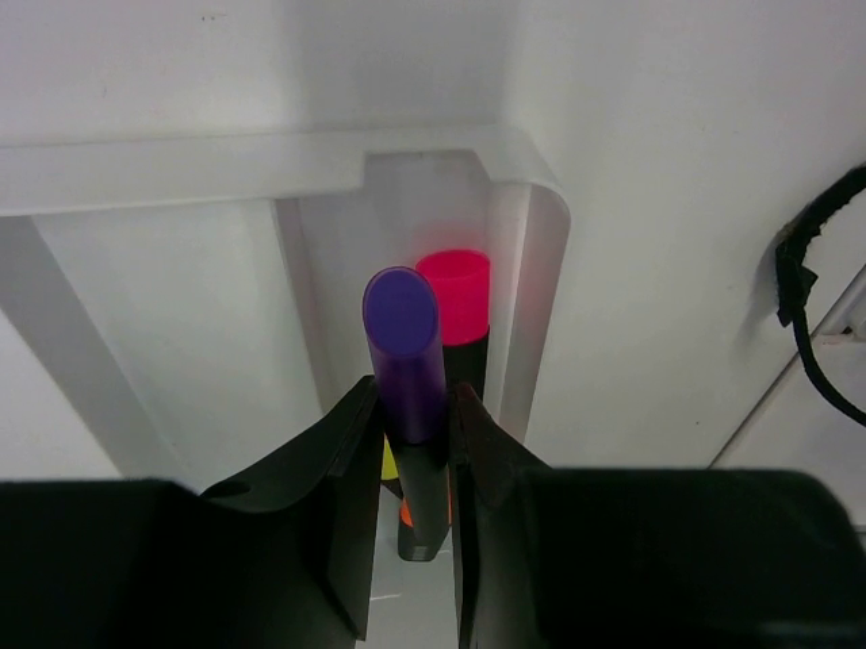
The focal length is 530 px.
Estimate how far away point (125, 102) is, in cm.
14.4
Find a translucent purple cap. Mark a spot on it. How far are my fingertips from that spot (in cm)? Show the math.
Where the fingertips would meet: pixel (414, 391), depth ~ 14.9 cm
Translucent purple cap: pixel (401, 311), depth ~ 10.8 cm
Forward = object depth - fingertip depth = 10.8 - 14.9 = -4.1 cm
Right of the fingertips ~ -0.1 cm
Down from the fingertips ~ -2.1 cm
Distance = sqrt(forward**2 + right**2 + down**2) = sqrt((-4.1)**2 + (-0.1)**2 + (-2.1)**2) = 4.6 cm
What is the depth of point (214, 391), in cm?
22.2
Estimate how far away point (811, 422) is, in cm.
29.2
